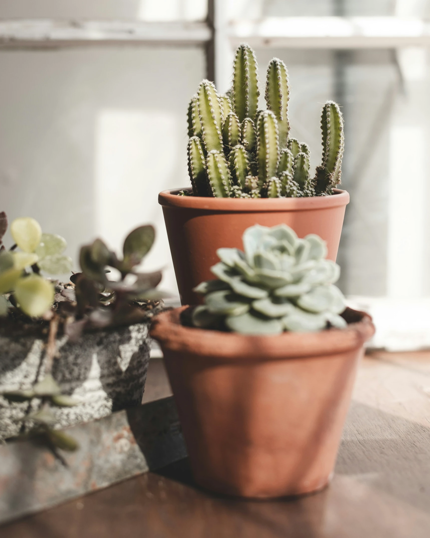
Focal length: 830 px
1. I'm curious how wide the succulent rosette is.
7.2 cm
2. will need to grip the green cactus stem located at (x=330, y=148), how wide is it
1.3 cm
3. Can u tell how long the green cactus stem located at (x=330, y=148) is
6.1 cm
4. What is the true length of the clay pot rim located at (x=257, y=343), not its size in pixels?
10.7 cm
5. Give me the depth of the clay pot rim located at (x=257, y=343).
40.3 cm
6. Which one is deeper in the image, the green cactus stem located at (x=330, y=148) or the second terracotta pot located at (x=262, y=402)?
the green cactus stem
